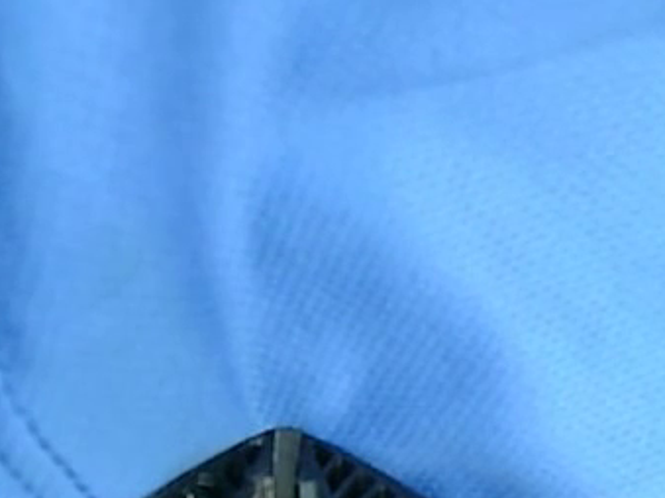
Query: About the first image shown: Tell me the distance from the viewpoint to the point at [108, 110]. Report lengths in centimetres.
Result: 11.3cm
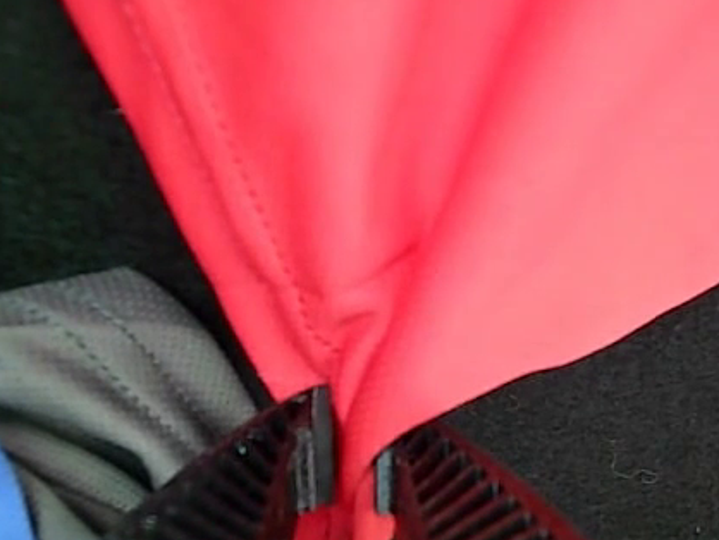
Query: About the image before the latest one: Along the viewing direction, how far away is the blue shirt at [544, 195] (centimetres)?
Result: 12.2cm
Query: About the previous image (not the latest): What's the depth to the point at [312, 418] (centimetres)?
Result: 12.7cm
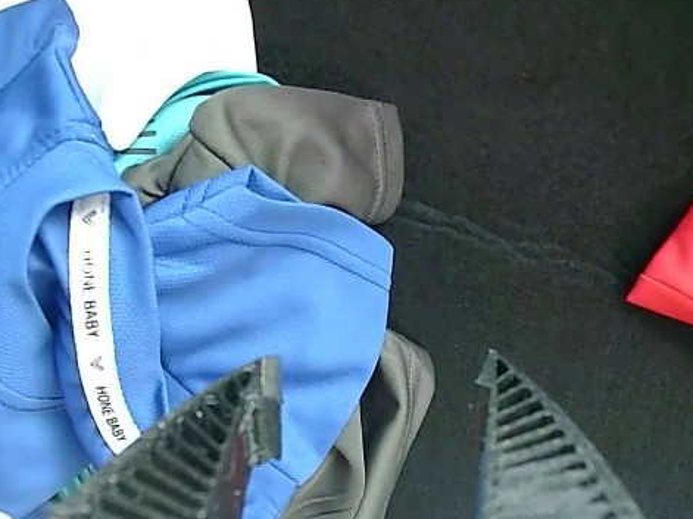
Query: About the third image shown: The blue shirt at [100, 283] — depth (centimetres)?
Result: 21.7cm
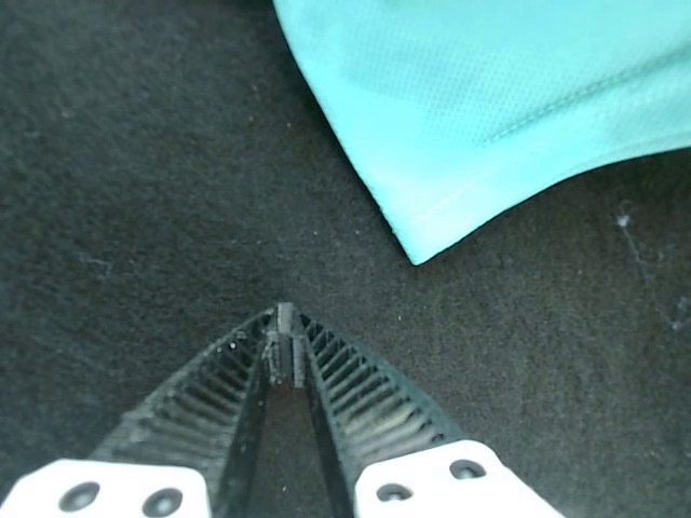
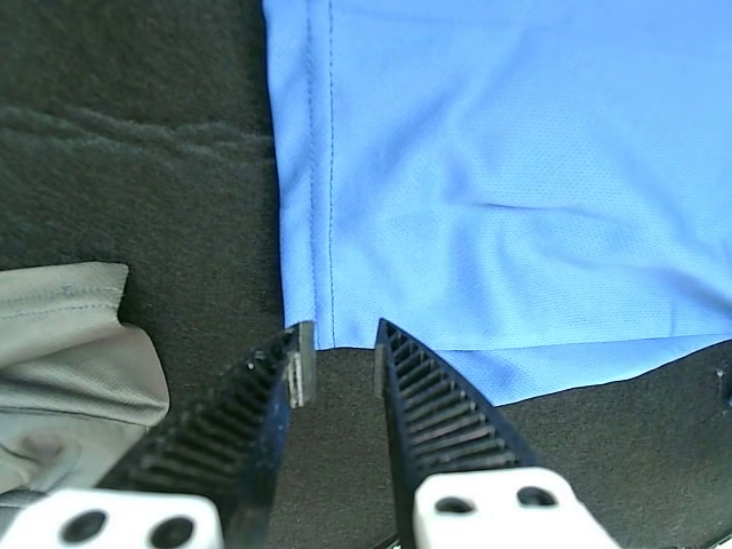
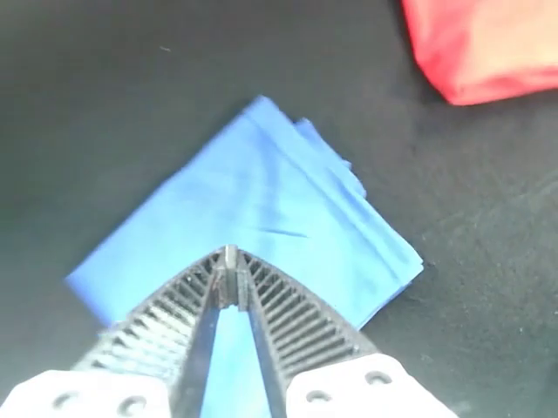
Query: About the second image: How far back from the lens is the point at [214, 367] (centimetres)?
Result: 14.6cm
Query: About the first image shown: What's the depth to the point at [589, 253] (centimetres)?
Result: 12.5cm
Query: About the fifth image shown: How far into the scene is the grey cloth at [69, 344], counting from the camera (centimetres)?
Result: 19.2cm
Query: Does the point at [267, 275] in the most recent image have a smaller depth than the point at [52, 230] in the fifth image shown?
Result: Yes
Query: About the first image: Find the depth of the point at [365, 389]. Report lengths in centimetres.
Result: 12.7cm
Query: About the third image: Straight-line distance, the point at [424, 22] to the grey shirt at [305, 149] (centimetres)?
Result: 11.4cm
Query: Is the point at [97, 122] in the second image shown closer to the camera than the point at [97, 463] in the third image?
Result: Yes
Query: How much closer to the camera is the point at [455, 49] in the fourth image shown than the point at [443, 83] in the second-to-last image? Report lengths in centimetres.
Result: 2.8cm
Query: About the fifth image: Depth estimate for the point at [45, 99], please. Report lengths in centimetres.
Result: 16.2cm
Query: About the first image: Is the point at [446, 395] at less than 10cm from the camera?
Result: No
